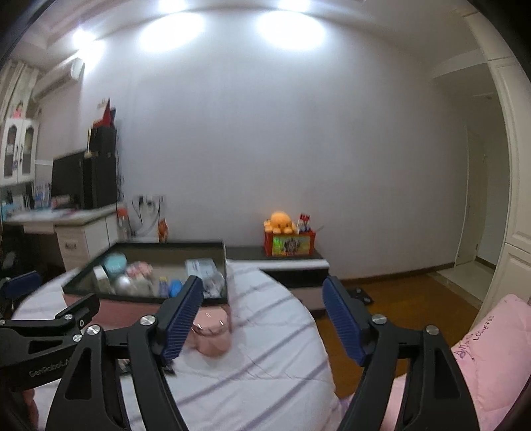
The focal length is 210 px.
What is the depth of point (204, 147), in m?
1.333
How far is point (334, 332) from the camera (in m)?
1.133
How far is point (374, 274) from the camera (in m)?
1.758
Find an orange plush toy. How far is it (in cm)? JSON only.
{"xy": [281, 223], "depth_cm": 130.9}
